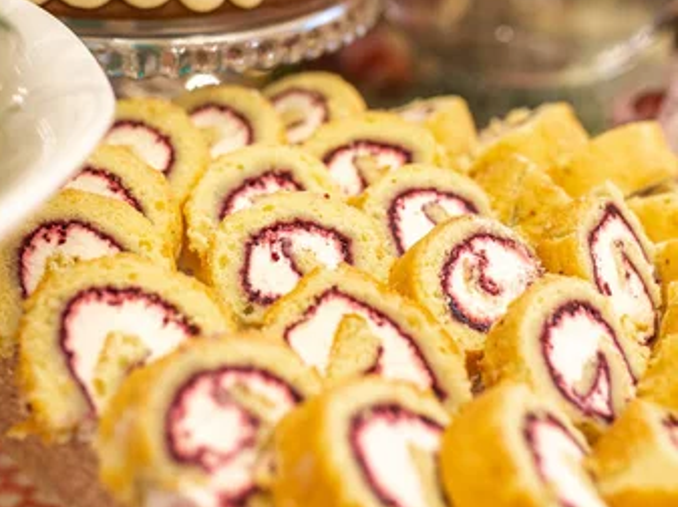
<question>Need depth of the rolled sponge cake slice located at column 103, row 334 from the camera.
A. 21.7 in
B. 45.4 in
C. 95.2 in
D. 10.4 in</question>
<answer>A</answer>
